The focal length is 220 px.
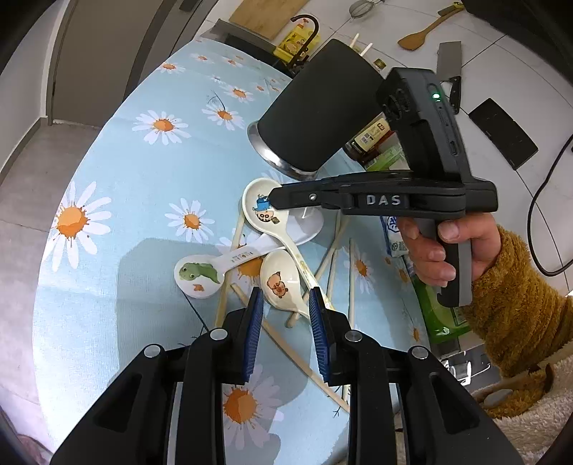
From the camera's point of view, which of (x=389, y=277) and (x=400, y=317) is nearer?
(x=400, y=317)

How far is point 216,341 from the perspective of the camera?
2.85 inches

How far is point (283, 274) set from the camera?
0.570 feet

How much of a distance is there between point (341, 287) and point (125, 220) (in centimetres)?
20.2

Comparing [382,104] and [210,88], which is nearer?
[382,104]

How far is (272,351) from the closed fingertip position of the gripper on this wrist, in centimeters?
4.5

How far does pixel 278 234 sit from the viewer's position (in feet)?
0.60

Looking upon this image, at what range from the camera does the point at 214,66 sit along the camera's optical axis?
1.065 ft

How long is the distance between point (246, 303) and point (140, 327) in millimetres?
73

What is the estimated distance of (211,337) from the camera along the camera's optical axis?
0.244ft

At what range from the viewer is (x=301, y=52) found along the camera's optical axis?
0.77 metres

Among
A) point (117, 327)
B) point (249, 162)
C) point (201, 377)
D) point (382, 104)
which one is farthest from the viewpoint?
point (249, 162)

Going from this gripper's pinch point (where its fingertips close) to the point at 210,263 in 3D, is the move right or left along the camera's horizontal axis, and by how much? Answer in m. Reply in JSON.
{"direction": "left", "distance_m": 0.049}

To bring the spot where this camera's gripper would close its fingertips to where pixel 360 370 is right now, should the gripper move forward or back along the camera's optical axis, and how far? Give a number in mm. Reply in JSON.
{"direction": "back", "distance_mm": 71}

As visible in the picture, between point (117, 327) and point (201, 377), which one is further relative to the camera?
point (117, 327)

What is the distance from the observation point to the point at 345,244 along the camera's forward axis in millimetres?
267

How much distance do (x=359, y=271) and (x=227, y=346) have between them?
21.3cm

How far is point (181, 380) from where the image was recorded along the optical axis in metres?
0.06

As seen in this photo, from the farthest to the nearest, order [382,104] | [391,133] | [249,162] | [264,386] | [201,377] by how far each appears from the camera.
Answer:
[391,133] → [249,162] → [382,104] → [264,386] → [201,377]

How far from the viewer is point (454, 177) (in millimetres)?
110

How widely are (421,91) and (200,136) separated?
20.4 centimetres

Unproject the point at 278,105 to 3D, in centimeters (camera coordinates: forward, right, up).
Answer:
(22.8, -1.1, 15.9)

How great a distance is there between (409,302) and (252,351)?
319 millimetres

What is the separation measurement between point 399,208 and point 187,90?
29.6cm

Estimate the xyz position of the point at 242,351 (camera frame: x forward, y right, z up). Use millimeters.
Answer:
(73, -16, -41)

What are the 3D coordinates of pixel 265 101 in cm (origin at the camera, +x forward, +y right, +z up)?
(35.7, -4.2, 26.0)

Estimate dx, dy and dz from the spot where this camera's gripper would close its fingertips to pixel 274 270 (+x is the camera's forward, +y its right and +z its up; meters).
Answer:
(0.038, -0.010, 0.011)
